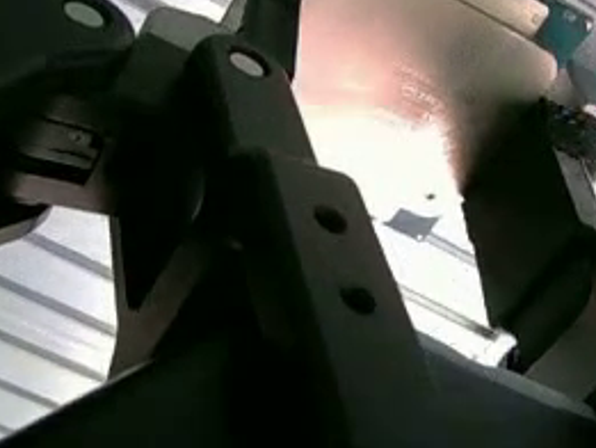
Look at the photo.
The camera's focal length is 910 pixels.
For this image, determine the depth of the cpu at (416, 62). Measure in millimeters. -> Roughly 140 millimeters.
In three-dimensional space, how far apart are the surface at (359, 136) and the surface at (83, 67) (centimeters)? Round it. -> 6 centimeters
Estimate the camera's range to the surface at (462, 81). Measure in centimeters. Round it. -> Somewhere near 14 centimeters.
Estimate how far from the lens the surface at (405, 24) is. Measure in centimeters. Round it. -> Roughly 14 centimeters from the viewpoint.
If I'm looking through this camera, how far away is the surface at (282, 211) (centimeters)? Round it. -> The surface at (282, 211) sits about 8 centimeters away.
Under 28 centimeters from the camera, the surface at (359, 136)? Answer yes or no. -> Yes
